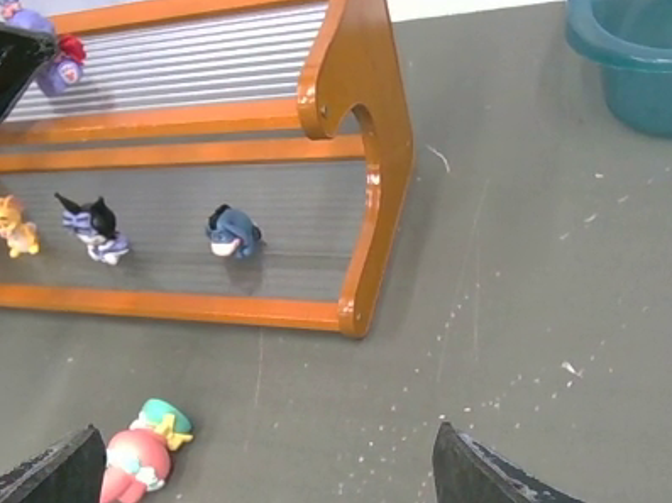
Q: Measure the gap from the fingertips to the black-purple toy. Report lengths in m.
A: Approximately 0.421 m
